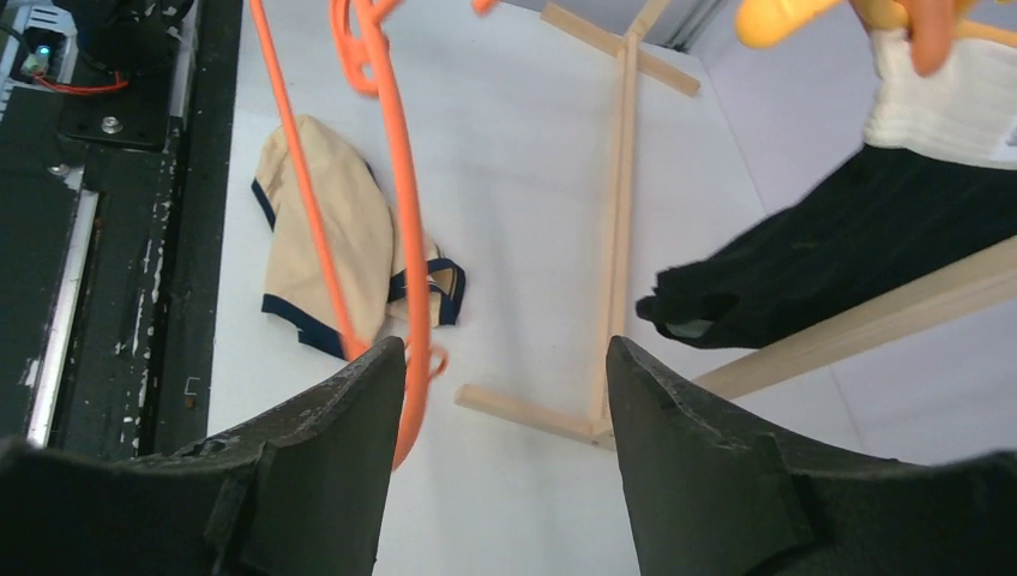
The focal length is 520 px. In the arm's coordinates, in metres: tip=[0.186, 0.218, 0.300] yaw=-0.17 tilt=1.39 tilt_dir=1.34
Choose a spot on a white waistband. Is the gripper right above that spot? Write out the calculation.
White waistband: at (930, 111)
Going straight down, the gripper lands at: (375, 480)
Error right in the picture: about 0.185 m
Error up in the picture: about 0.122 m
Picture right, in the arm's axes = (cos(yaw), sin(yaw)) = (cos(-0.17), sin(-0.17)) = (0.986, -0.169)
Picture up, in the arm's axes = (-sin(yaw), cos(yaw)) = (0.169, 0.986)
Move = error right * picture right + error up * picture up = 0.185 * (0.986, -0.169) + 0.122 * (0.169, 0.986) = (0.203, 0.089) m
Target = tip + move = (0.186, 0.218) + (0.203, 0.089) = (0.389, 0.307) m
Length of the move = sqrt(0.203^2 + 0.089^2) = 0.222 m
Lined up (within 0.02 m)? 0.222 >= 0.02, so no
